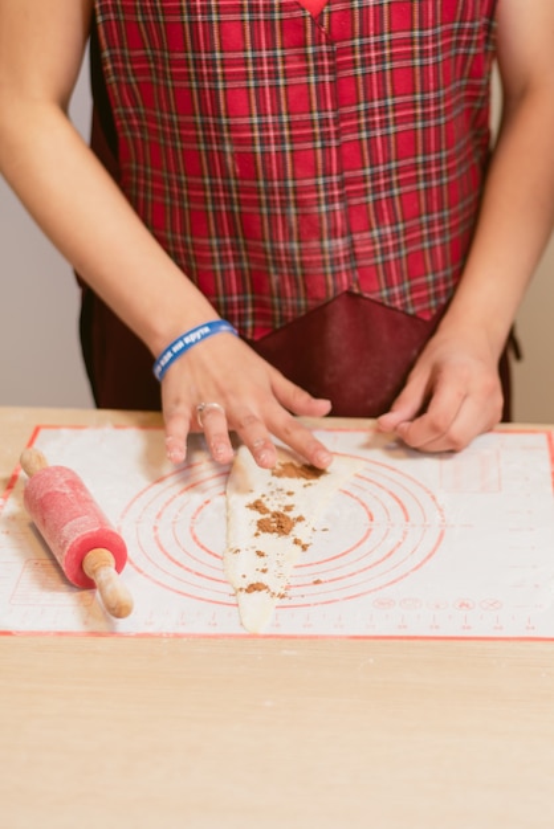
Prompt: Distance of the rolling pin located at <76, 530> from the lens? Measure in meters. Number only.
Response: 1.151

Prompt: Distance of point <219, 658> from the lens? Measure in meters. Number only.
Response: 1.087

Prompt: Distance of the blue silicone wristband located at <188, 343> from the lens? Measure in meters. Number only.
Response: 1.367

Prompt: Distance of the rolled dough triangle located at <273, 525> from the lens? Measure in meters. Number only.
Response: 1.219

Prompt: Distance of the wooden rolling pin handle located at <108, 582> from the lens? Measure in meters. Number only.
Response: 1.103

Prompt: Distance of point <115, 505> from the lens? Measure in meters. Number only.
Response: 1.250

